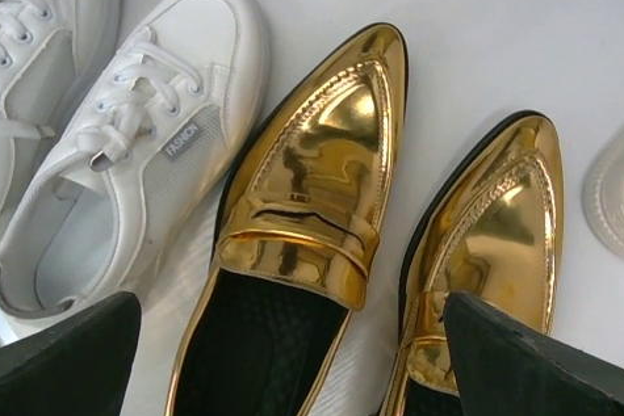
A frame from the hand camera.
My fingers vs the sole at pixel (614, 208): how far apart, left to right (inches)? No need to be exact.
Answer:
8 in right
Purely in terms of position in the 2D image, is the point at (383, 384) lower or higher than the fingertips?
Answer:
lower
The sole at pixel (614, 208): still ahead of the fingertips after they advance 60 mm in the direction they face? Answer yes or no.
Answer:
yes
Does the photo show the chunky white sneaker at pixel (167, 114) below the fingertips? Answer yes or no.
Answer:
no
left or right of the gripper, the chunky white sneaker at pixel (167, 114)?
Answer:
left
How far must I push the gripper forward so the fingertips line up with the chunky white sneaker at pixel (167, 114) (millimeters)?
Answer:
157 mm
